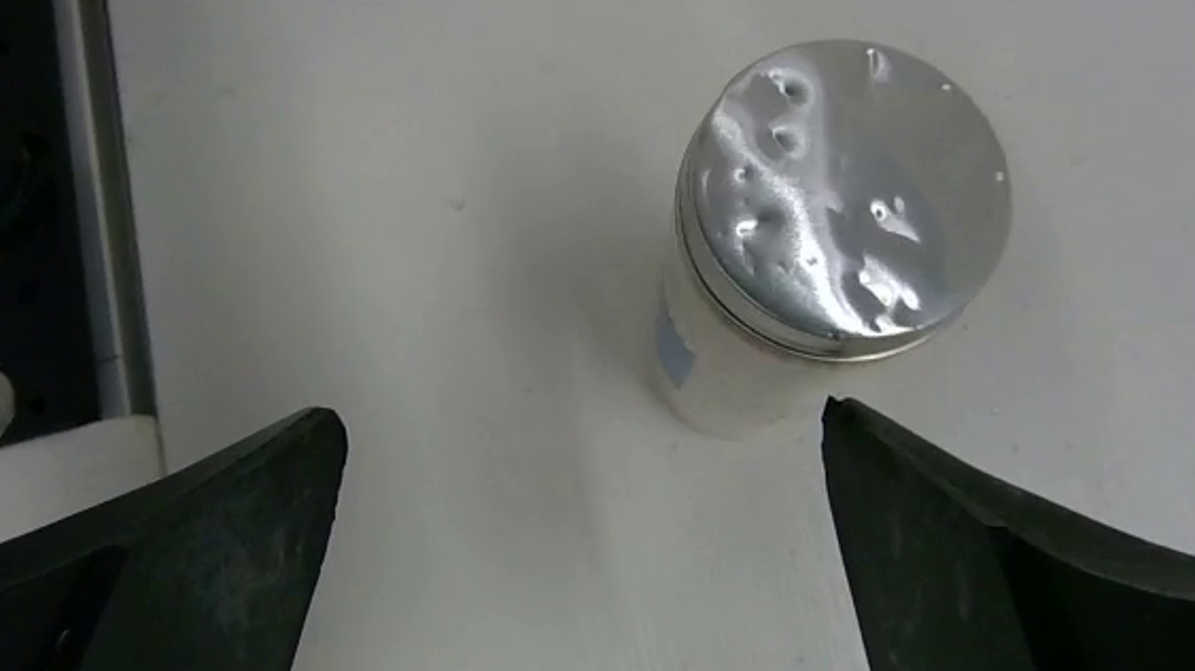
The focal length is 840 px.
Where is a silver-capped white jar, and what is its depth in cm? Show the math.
Position in the image: (833, 232)
Opposite edges: (730, 82), (880, 358)
Size in the image = √((880 − 730)² + (358 − 82)²) = 314 px
Actual size ≈ 5.6 cm
Distance = focal length × actual size / size in the image = 840 × 5.6 / 314 = 15.0 cm
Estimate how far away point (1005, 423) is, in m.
0.282
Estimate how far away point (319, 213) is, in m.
0.299
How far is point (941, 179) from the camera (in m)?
0.145
